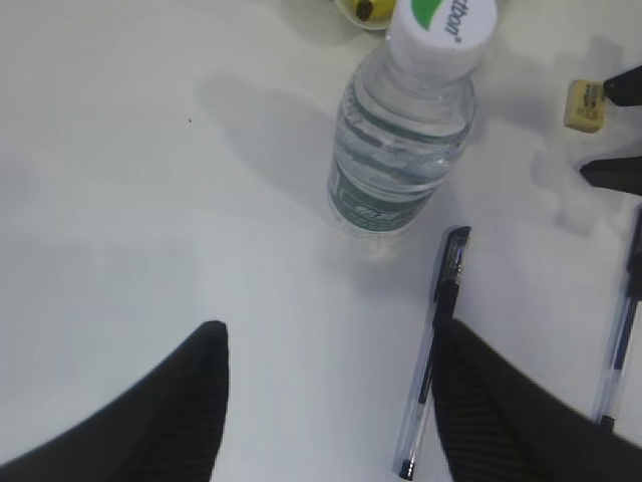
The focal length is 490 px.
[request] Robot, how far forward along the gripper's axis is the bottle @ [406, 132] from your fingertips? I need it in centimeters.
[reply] About 9.0 centimeters
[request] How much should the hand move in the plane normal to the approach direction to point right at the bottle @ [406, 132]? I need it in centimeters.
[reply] 3.0 centimeters to the right / 3.8 centimeters up
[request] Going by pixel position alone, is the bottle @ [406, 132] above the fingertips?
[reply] Yes
